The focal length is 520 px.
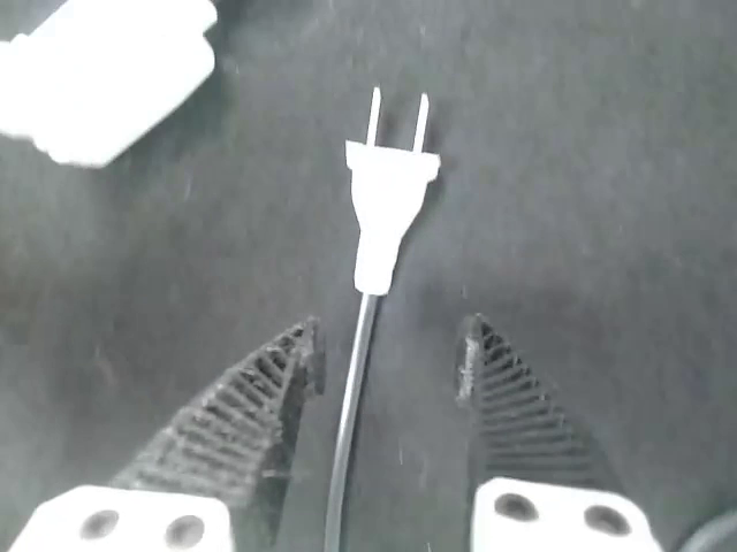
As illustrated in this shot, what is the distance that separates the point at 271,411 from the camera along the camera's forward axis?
0.322 feet

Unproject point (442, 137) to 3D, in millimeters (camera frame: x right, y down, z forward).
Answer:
(23, -37, 147)

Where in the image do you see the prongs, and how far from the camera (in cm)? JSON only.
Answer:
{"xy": [373, 114], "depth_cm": 14.6}

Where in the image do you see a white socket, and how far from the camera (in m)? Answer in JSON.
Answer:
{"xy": [111, 68], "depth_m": 0.134}

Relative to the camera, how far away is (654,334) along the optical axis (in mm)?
149

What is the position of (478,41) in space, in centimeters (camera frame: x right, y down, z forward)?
(3.2, -6.2, 14.3)

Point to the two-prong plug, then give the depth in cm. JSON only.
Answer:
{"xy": [389, 201], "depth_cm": 13.9}

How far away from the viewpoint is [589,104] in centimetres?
14.2

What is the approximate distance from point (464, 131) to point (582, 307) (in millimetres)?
60

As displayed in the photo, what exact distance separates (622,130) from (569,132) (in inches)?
0.54

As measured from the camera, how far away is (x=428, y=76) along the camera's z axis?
0.477ft

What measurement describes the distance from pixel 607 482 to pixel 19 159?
0.582 ft

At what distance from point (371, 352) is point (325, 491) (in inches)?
1.89

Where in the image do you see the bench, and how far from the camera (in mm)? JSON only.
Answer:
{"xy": [599, 174], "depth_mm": 144}

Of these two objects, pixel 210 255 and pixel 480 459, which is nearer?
pixel 480 459

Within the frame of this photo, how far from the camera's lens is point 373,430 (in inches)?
6.36

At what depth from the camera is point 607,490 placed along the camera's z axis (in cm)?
8.0

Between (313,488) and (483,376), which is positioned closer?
(483,376)

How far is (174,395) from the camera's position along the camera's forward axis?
16.7 centimetres

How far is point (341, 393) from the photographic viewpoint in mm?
161

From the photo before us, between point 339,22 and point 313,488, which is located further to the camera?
point 313,488
